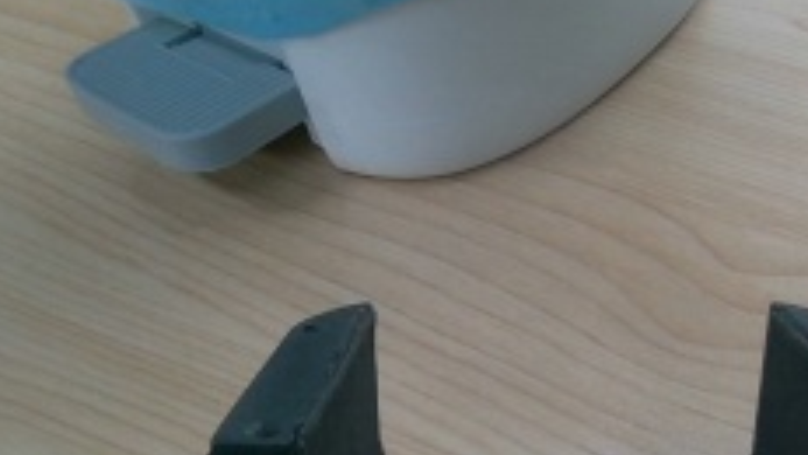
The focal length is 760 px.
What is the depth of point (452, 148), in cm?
20.1
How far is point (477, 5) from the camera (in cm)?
17.0
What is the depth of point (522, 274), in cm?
18.7
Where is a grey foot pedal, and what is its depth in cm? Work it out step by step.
Pixel: (176, 85)
Edge pixels: (117, 129), (264, 55)
Span in pixels = sqrt((264 - 117)^2 + (129 - 55)^2) = 165 px
Real span ≈ 4.2 cm
Distance from the camera = focal length * real span / span in pixels = 760 * 4.2 / 165 = 19.3 cm
